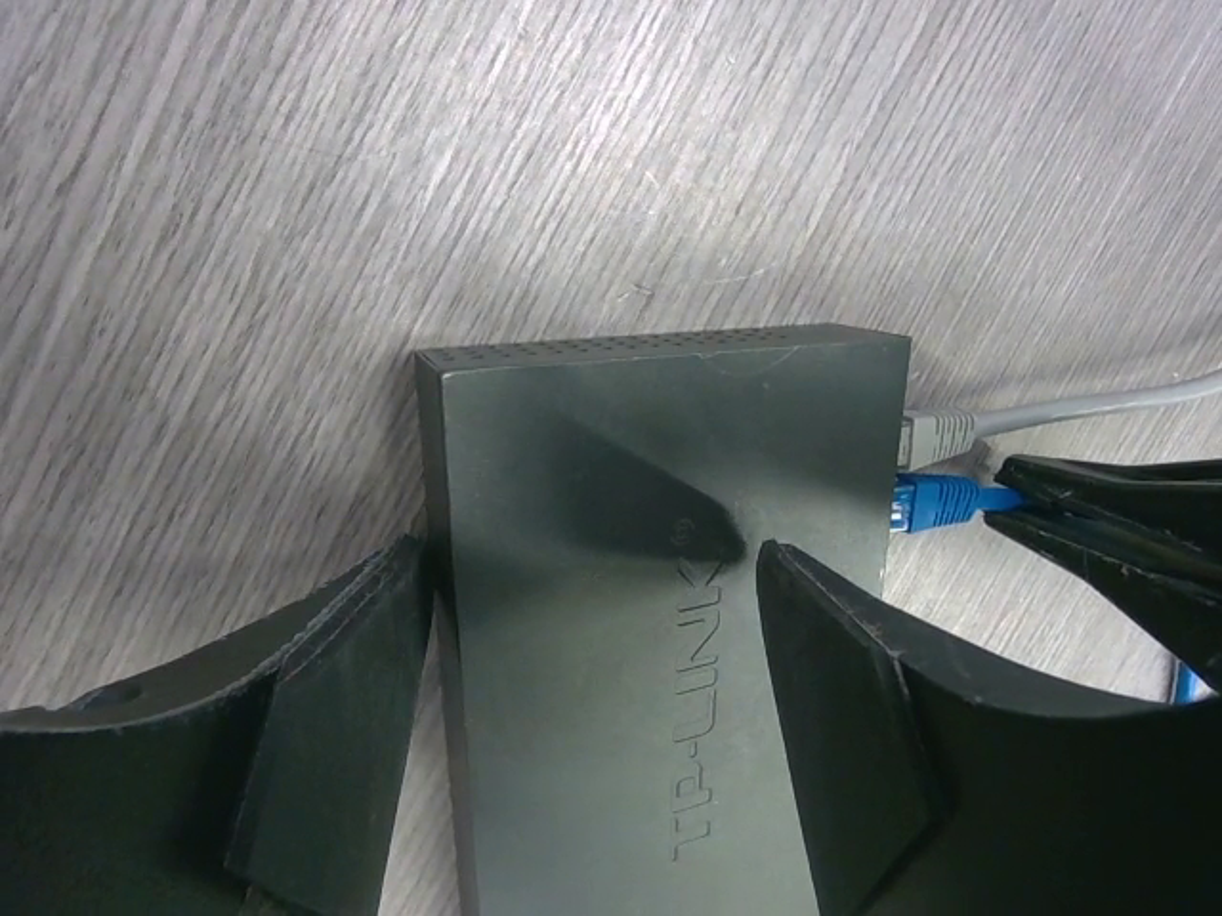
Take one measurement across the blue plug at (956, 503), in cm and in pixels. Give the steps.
Physical size: about 1.2 cm
Edges: (956, 476), (956, 523)
Size in pixels = 523 - 476 = 47 px
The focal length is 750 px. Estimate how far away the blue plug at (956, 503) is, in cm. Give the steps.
Depth = focal length * physical size / size in pixels = 750 * 1.2 / 47 = 19.1 cm
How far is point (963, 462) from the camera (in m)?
0.210
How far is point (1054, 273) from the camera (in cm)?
20.3
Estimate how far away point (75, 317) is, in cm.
11.8
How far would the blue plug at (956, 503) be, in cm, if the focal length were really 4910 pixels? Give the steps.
Depth = focal length * physical size / size in pixels = 4910 * 1.2 / 47 = 125.4 cm
